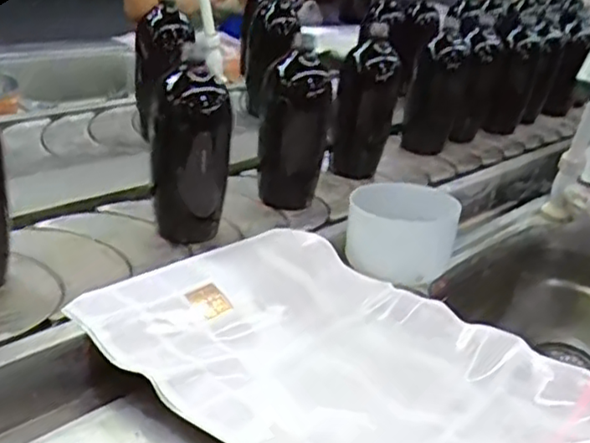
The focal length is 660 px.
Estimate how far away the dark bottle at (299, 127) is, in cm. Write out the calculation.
Opposite edges: (302, 44), (286, 210)
Real size ≈ 21.2 cm
Size in pixels = √((302 - 286)² + (210 - 44)²) = 167 px
Depth = focal length × real size / size in pixels = 660 × 21.2 / 167 = 83.8 cm
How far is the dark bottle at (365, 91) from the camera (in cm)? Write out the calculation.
Opposite edges: (377, 22), (357, 180)
Real size ≈ 23.3 cm
Size in pixels = √((377 - 357)² + (180 - 22)²) = 159 px
Depth = focal length × real size / size in pixels = 660 × 23.3 / 159 = 96.7 cm
